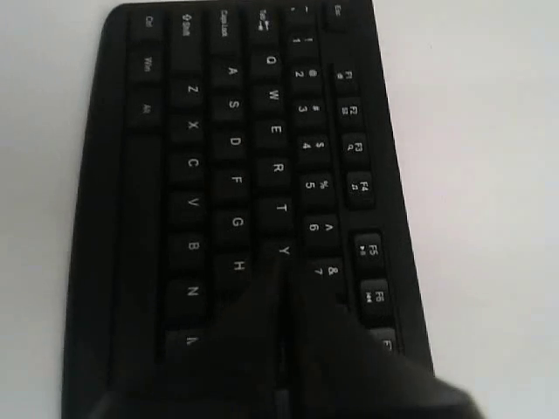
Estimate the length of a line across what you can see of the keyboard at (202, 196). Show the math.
True size ≈ 14.3 cm
Endpoints: (76, 214), (397, 169)
Size in pixels = √((397 − 76)² + (214 − 169)²) = 324 px
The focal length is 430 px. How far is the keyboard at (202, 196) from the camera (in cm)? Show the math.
Distance from the camera = focal length × true size ÷ size in pixels = 430 × 14.3 ÷ 324 = 19.0 cm
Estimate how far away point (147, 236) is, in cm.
18.1
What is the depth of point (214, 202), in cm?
18.6
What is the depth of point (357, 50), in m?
0.214
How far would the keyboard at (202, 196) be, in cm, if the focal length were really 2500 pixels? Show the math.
Distance from the camera = focal length × true size ÷ size in pixels = 2500 × 14.3 ÷ 324 = 110.3 cm
